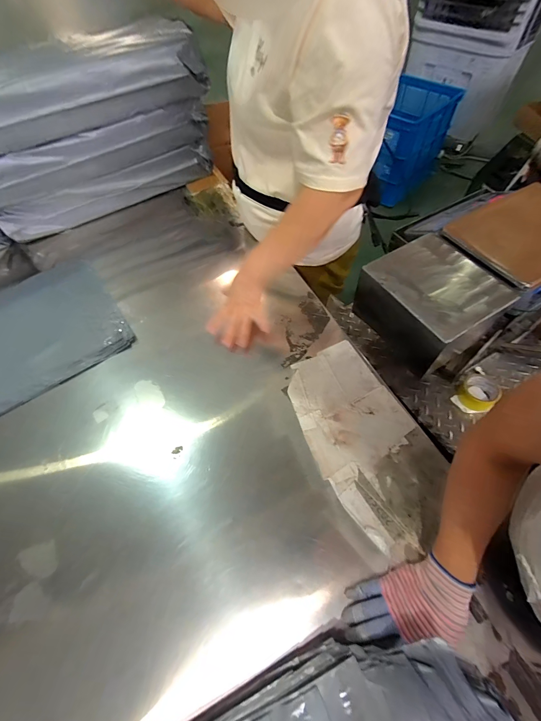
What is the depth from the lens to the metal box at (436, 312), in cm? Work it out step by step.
Edge pixels: (373, 260), (467, 348)
Actual size parallel to the image plane ≈ 28.2 cm
Size in the image = sqrt((467 - 373)^2 + (348 - 260)^2) = 129 px
Focal length ≈ 310 px
Depth = focal length * actual size / size in the image = 310 * 28.2 / 129 = 67.8 cm
